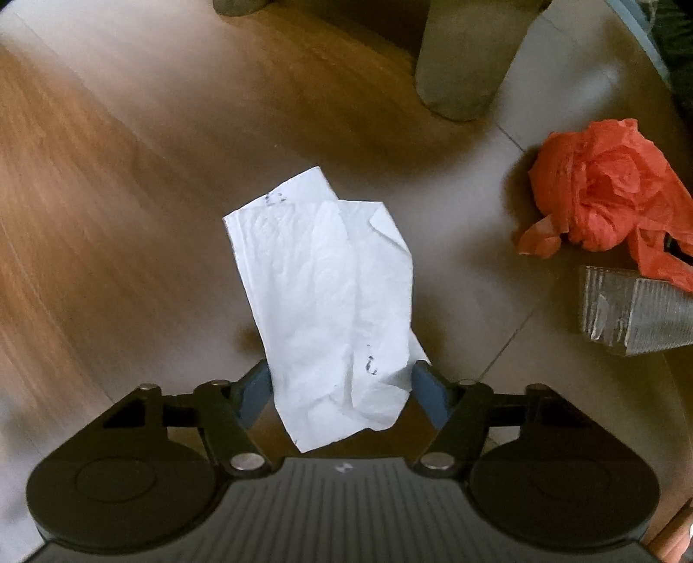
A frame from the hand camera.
(1) From the spot at (391, 508), how far is the thick grey furniture leg near (468, 56) (millimeters)?
Solution: ~181 mm.
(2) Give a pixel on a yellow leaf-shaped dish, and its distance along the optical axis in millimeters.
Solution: No yellow leaf-shaped dish in view.
(3) Point to a crumpled white paper, then give the depth in millimeters.
Solution: (328, 298), 135 mm
